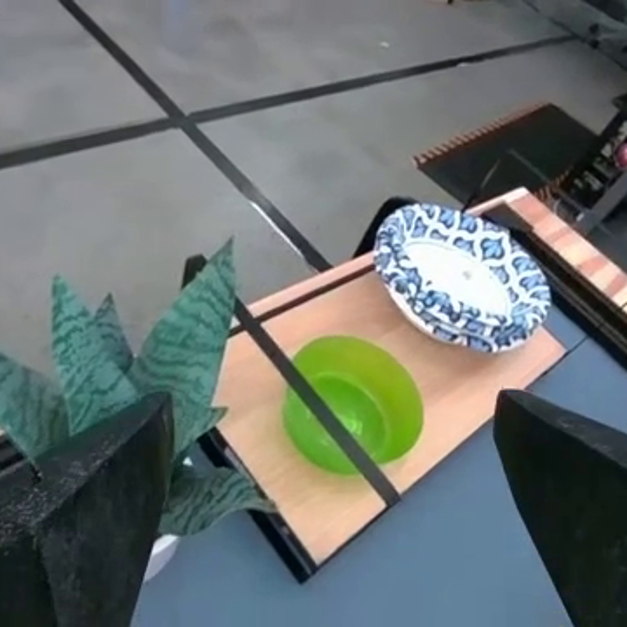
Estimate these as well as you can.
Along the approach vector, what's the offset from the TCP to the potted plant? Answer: 0.175 m
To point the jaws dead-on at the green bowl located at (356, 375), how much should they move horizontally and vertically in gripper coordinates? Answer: Right by 0.055 m and down by 0.178 m
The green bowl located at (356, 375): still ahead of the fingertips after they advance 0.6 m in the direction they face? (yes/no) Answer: No
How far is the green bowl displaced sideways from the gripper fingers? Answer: Right by 0.055 m
